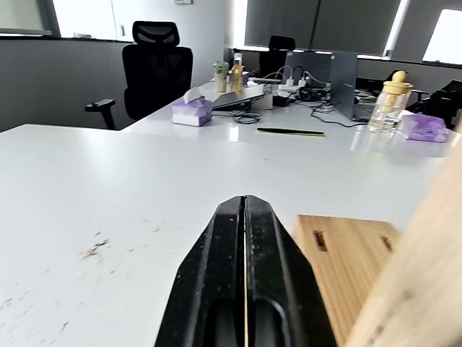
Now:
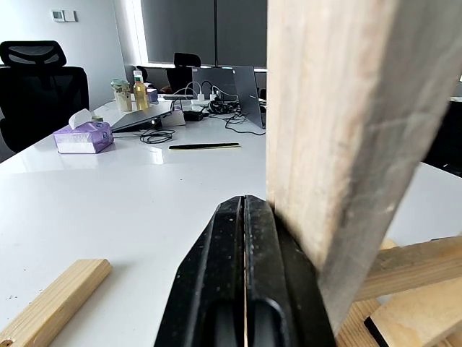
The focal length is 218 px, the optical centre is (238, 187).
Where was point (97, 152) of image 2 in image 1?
[199, 125]
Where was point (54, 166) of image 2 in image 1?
[169, 132]
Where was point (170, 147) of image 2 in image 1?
[257, 129]
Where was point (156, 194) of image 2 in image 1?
[244, 168]
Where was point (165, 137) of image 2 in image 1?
[254, 119]
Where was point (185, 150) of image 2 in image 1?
[271, 133]
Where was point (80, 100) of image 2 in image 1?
[184, 78]
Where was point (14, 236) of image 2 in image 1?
[147, 178]
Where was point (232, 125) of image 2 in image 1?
[319, 114]
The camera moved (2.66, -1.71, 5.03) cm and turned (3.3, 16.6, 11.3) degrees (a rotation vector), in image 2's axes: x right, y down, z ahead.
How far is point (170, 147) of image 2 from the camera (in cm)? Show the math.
In image 1: (257, 129)
Lens distortion: small
Without the rotation = (257, 129) rotated by (-3.3, -16.6, -11.3) degrees = (183, 145)
Shift in x = 183 − 170 = 13 px
Pixels from centre = 183 − 238 = -55 px
Depth = (focal length × move right − pixels from centre × move ahead) / shift = (218 × 2.66 − (-55) × 5.03) / 13 = (579.88 − (-276.65)) / 13 = 856.53 / 13 = 65.9 cm
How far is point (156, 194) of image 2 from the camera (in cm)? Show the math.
In image 1: (244, 168)
Lens distortion: small
Without the rotation = (244, 168) rotated by (-3.3, -16.6, -11.3) degrees = (177, 186)
Shift in x = 177 − 156 = 21 px
Pixels from centre = 177 − 238 = -61 px
Depth = (focal length × move right − pixels from centre × move ahead) / shift = (218 × 2.66 − (-61) × 5.03) / 21 = (579.88 − (-306.83)) / 21 = 886.71 / 21 = 42.2 cm
